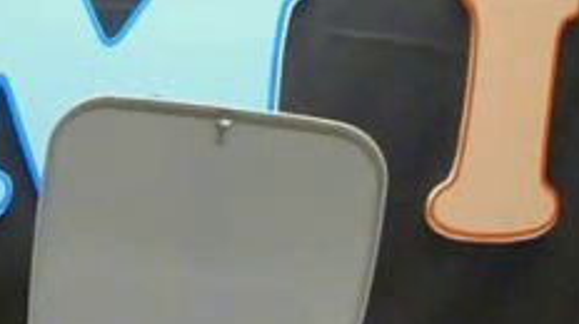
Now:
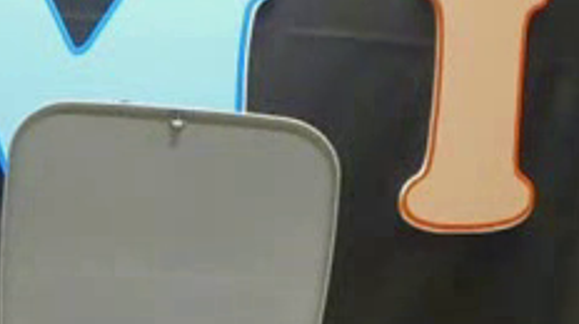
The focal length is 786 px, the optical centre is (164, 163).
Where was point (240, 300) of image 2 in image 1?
[277, 304]
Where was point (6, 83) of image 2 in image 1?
[34, 73]
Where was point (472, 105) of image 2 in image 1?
[503, 113]
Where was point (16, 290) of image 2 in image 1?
[46, 288]
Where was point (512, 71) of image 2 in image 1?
[544, 80]
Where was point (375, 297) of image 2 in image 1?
[396, 305]
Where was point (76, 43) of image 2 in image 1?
[107, 34]
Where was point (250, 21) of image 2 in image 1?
[286, 18]
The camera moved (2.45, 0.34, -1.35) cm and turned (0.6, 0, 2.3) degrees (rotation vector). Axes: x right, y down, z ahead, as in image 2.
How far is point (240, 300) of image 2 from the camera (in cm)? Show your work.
Match in image 1: (277, 304)
Lens distortion: too large to triangulate
Depth ≈ 45.2 cm
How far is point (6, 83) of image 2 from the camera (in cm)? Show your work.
Match in image 1: (34, 73)
Lens distortion: too large to triangulate
Depth ≈ 66.3 cm
